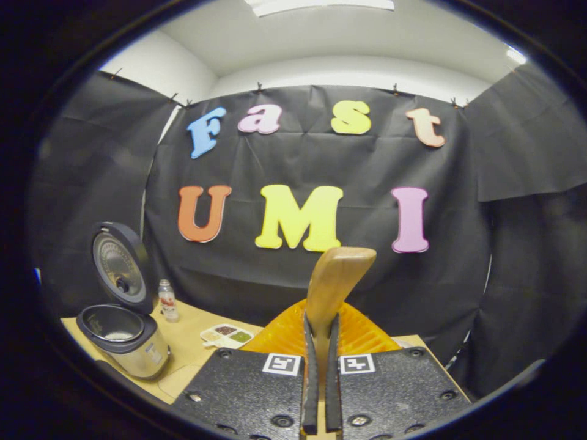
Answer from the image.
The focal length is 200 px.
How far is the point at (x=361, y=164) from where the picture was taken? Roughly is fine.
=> 31 inches.
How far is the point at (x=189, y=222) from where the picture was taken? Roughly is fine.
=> 34 inches.
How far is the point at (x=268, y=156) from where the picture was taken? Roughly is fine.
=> 34 inches.
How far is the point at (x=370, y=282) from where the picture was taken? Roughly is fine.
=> 28 inches.
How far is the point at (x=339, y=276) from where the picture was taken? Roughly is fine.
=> 4 inches.
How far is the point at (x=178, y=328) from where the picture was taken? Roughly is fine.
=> 21 inches.
